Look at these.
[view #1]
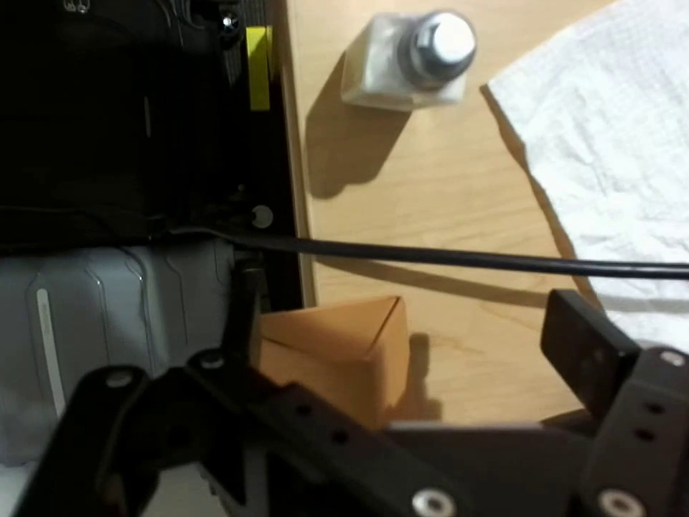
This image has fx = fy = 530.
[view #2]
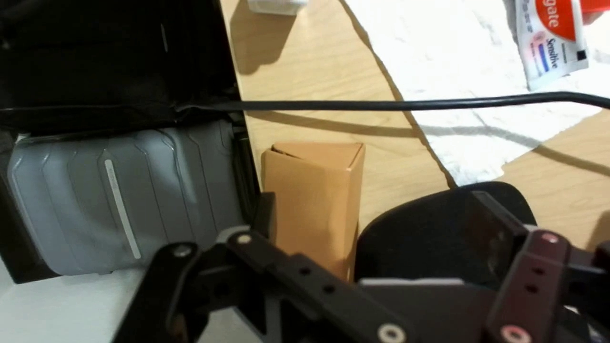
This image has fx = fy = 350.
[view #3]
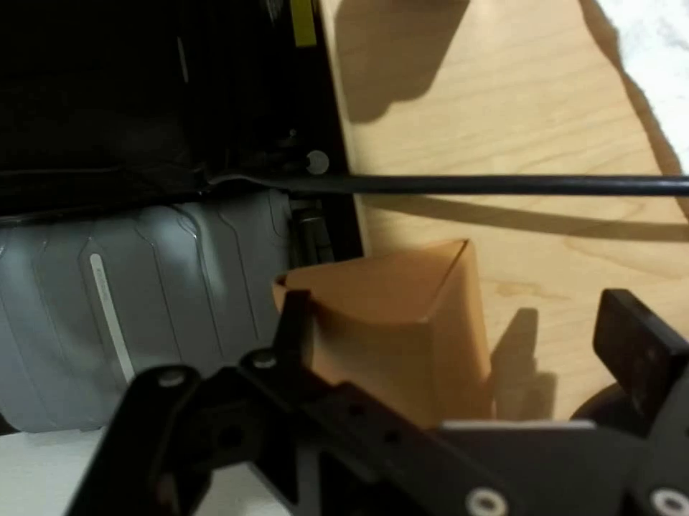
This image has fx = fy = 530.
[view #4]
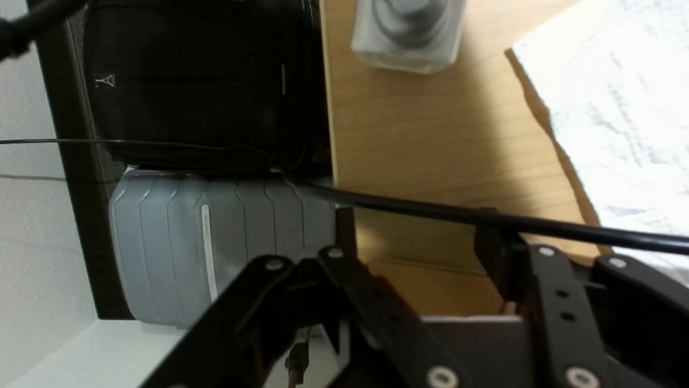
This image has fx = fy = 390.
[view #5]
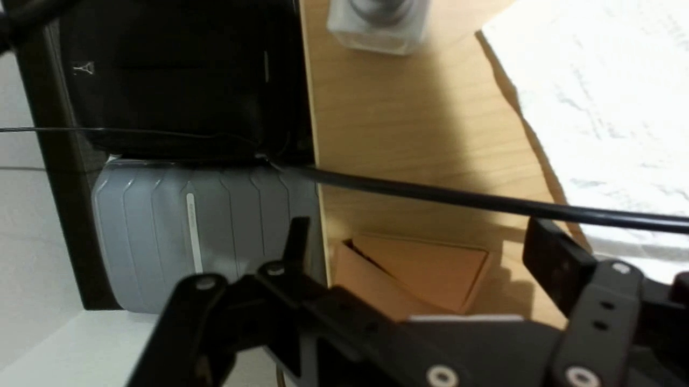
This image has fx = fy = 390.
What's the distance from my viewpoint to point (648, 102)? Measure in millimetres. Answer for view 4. approx. 154 millimetres
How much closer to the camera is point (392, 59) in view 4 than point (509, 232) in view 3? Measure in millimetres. 58 millimetres
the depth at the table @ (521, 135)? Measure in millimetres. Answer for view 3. approx. 175 millimetres
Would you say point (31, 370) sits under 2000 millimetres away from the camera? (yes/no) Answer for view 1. yes
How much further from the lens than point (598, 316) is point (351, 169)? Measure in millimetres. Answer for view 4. approx. 60 millimetres
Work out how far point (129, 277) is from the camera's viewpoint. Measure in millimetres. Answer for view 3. approx. 756 millimetres
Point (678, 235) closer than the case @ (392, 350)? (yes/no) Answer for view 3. no
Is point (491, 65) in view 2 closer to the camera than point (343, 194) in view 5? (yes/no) no
